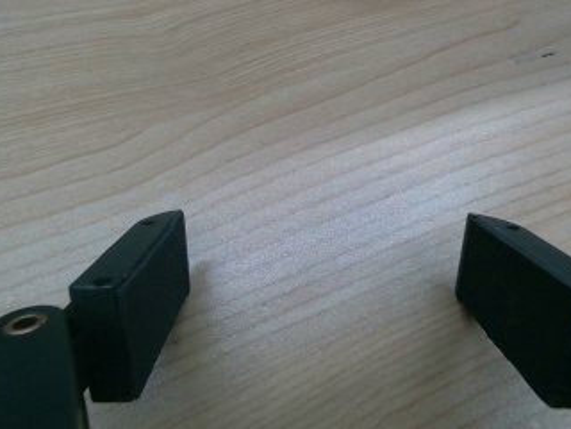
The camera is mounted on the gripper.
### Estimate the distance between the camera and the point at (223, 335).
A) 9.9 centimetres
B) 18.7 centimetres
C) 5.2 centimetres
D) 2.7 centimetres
A)

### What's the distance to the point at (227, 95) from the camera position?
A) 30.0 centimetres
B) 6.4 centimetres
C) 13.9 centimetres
C)

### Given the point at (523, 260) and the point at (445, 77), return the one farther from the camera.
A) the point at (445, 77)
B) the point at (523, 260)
A)

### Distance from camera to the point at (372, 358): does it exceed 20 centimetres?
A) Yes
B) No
B)

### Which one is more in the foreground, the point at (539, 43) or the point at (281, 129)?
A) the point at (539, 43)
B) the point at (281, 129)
B)

